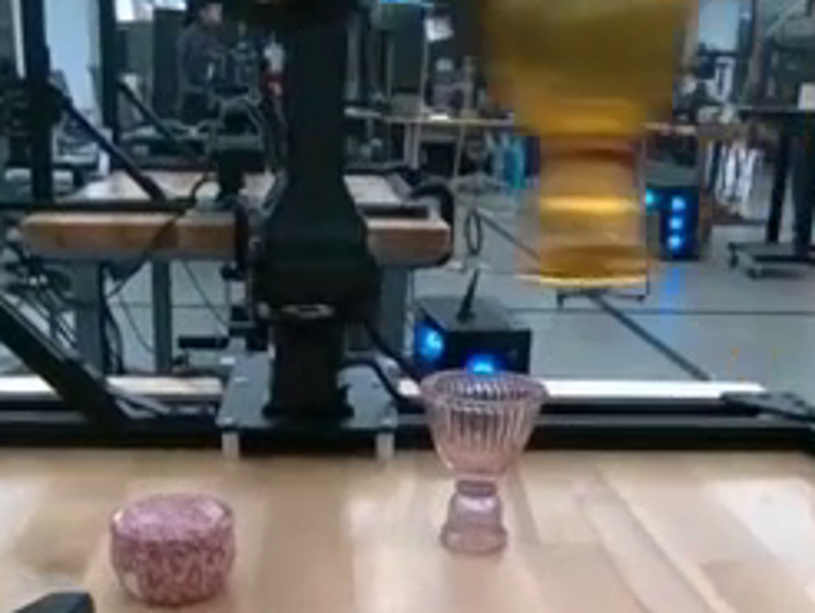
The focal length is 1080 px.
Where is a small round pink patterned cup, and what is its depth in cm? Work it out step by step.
Pixel: (170, 531)
Endpoints: (114, 550), (233, 550)
Apparent size = 233 - 114 = 119 px
Real size ≈ 5.8 cm
Depth = focal length · real size / apparent size = 1080 · 5.8 / 119 = 52.6 cm
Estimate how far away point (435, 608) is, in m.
0.539
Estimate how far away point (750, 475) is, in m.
0.730
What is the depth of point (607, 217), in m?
0.295
